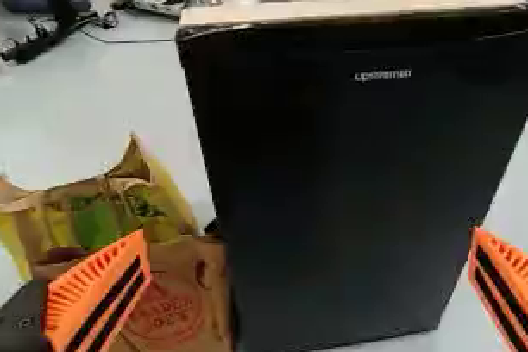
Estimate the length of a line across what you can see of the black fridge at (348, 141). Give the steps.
Physical size ≈ 44.6 cm
Edges: (201, 149), (522, 132)
Size in the image = √((522 - 201)² + (149 - 132)²) = 321 px
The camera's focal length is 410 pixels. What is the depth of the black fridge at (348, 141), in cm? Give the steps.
Distance = focal length × physical size / size in the image = 410 × 44.6 / 321 = 57.0 cm
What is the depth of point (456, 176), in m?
0.630
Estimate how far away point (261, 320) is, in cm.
82.6
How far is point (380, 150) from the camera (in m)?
0.570
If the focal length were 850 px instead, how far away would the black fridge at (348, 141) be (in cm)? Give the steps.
Distance = focal length × physical size / size in the image = 850 × 44.6 / 321 = 118.1 cm
